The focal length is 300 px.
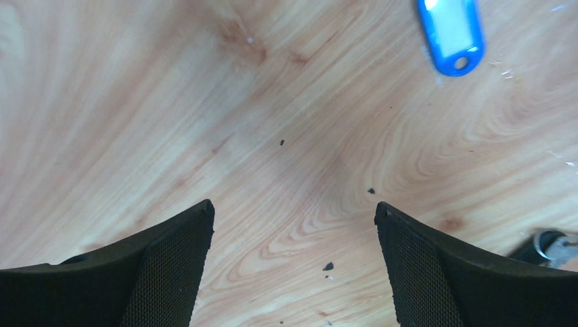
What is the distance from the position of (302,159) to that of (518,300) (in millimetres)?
134

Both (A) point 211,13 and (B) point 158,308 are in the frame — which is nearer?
(B) point 158,308

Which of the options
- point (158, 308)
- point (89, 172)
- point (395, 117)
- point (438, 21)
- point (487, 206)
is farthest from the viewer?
point (89, 172)

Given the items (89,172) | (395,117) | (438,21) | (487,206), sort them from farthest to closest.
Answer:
(89,172)
(487,206)
(395,117)
(438,21)

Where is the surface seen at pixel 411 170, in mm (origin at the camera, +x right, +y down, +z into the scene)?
(69, 2, 173)

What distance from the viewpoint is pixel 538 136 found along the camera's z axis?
15.5 centimetres

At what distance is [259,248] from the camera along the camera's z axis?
22.0 cm

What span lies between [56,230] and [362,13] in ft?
0.907

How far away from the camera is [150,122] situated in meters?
0.178

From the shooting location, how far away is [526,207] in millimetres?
177

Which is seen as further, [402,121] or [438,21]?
[402,121]

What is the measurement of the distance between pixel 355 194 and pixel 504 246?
0.350ft

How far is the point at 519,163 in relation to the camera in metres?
0.163

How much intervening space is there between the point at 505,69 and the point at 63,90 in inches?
9.55

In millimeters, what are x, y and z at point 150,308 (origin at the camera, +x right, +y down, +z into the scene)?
(-41, 40, 83)

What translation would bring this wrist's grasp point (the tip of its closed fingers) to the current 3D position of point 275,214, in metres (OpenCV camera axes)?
(-0.012, 0.015, 0.053)

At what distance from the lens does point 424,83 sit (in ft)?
0.487

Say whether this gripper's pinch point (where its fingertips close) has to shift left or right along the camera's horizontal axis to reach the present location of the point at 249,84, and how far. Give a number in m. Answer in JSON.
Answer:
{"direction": "left", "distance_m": 0.024}

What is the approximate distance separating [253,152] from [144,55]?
0.261ft

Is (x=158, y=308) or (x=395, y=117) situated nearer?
(x=158, y=308)

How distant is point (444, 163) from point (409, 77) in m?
0.056

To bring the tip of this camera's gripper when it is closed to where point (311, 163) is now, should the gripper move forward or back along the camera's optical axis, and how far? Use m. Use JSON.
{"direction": "forward", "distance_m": 0.030}

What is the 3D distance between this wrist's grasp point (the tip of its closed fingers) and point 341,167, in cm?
4.5

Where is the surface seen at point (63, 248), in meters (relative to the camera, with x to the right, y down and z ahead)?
(-0.196, 0.070, 0.247)

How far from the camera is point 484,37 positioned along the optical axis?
0.135 m

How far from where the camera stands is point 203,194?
200 mm

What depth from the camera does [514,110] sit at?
0.150m
